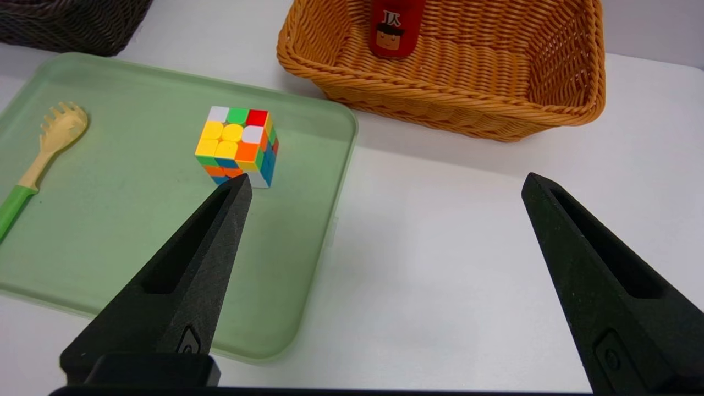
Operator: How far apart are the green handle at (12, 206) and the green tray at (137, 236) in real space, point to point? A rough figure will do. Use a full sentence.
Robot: The green tray at (137, 236) lies at a distance from the green handle at (12, 206) of about 122 millimeters.
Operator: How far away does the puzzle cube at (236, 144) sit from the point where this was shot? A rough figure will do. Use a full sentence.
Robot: The range from the camera to the puzzle cube at (236, 144) is 316 millimeters.
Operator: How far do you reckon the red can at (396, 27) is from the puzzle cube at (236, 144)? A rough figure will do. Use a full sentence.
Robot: The Euclidean distance from the red can at (396, 27) to the puzzle cube at (236, 144) measures 211 millimeters.
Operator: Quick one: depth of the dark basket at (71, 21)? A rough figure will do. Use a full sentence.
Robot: Along the camera's viewing axis, the dark basket at (71, 21) is 365 millimeters out.
